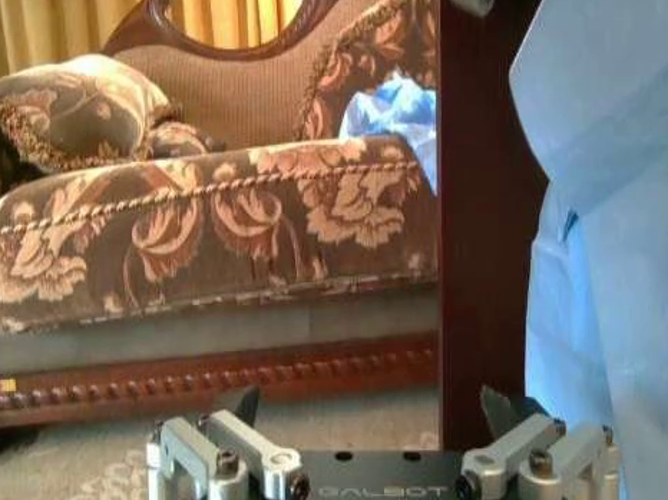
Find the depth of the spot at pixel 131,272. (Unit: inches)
About 34.6 in.

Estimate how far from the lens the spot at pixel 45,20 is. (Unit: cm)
Looks like 248.5 cm.

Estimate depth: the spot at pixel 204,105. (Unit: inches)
Roughly 66.8 in.

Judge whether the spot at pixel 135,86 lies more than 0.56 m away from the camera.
Yes.

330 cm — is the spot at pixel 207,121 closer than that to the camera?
Yes.

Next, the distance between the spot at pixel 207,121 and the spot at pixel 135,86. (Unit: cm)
My estimate is 32.9 cm.

